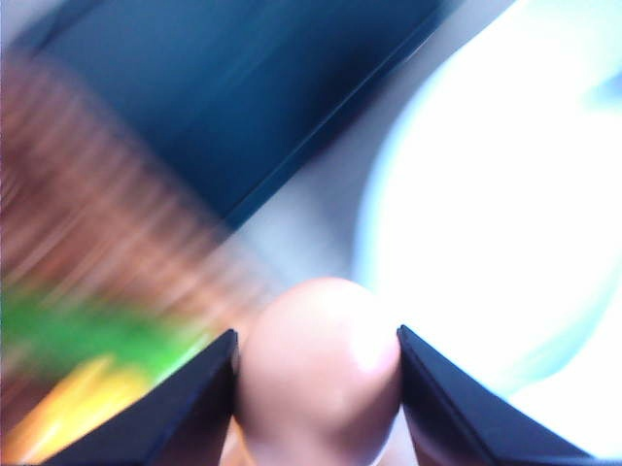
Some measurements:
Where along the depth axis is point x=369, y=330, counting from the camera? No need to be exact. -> approximately 10 cm
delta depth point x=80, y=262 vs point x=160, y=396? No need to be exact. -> approximately 15 cm
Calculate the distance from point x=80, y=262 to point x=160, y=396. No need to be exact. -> approximately 18 cm
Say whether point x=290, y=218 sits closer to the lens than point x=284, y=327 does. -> no
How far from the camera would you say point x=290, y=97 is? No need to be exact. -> approximately 29 cm
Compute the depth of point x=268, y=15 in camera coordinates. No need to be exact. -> approximately 29 cm
